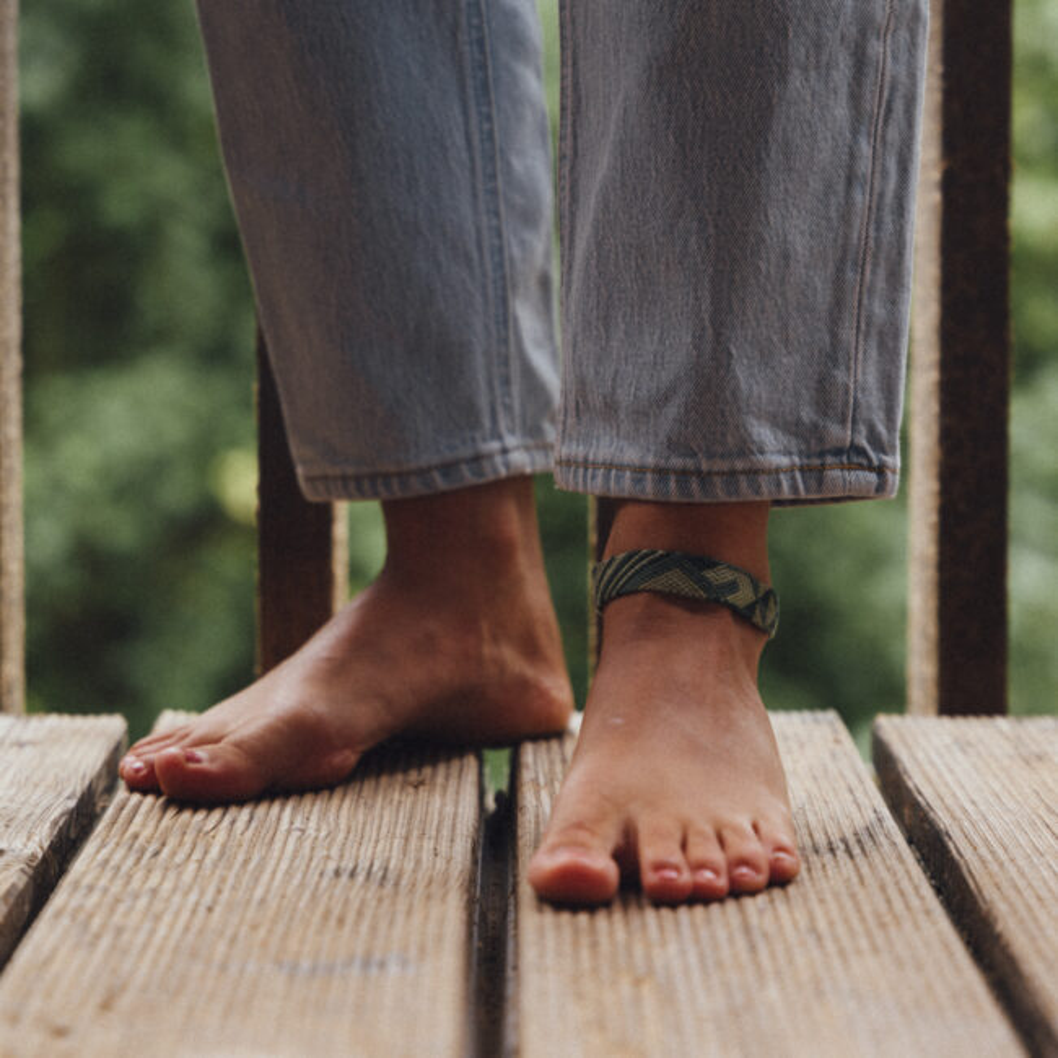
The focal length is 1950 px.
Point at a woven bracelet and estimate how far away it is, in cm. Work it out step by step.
Pixel: (687, 583)
Endpoints: (594, 567), (777, 599)
Size in pixels = sqrt((777 - 594)**2 + (599 - 567)**2) = 186 px
Real size ~ 7.5 cm
Depth = focal length * real size / size in pixels = 1950 * 7.5 / 186 = 78.6 cm
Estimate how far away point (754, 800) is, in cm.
74.8
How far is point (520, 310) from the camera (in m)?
0.927
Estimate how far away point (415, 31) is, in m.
0.887
